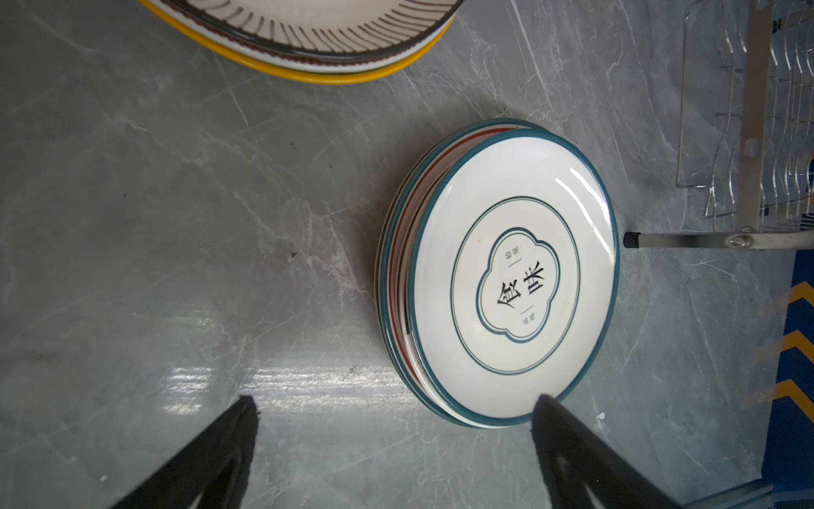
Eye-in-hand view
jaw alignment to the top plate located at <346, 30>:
Left by 2.5 cm / up by 11.5 cm
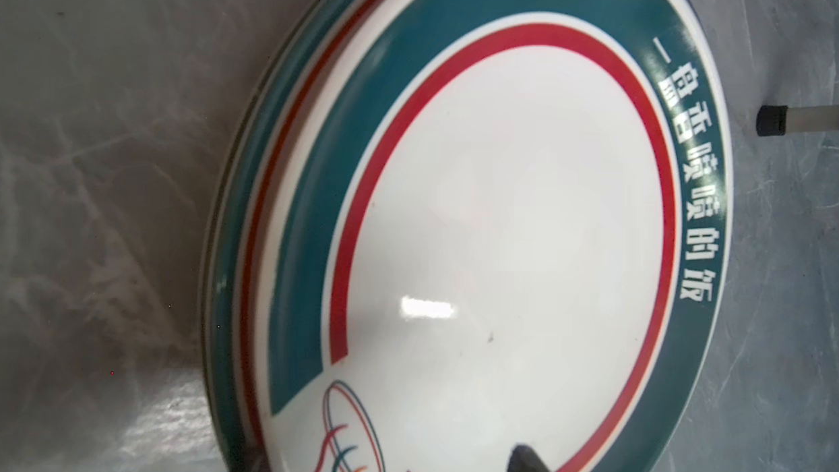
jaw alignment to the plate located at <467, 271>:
Right by 2.1 cm / up by 1.6 cm
